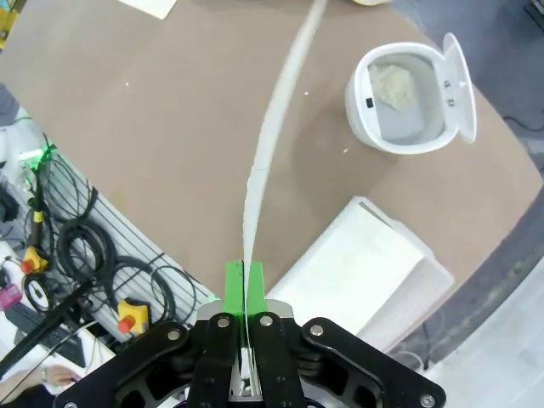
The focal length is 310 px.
Question: Can you measure the bin located at (408, 97) to the crumpled wad located at (391, 83)?
Answer: 3.5 centimeters.

Question: Distance from camera: which is greater, the basket located at (357, 264) or the bin located at (408, 97)?
Answer: The basket.

Question: For this image, determine the depth of the crumpled wad located at (391, 83).
Answer: 41.2 centimeters.

Question: How far away from the viewer does the paper located at (274, 127) sit?
Answer: 46.9 centimeters.

